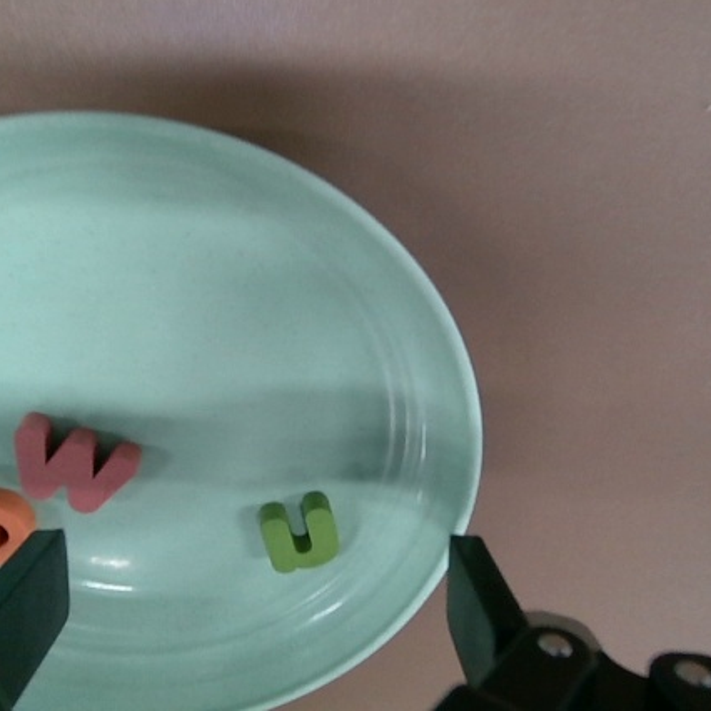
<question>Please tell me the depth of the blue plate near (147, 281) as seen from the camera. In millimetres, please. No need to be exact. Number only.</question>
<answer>177</answer>
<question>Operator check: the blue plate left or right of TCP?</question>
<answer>left</answer>
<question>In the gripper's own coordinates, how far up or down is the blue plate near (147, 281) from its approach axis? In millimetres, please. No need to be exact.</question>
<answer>up by 66</answer>
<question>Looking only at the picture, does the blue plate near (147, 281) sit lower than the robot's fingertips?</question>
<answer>no</answer>
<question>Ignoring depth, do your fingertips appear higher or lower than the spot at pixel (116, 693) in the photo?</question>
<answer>higher</answer>
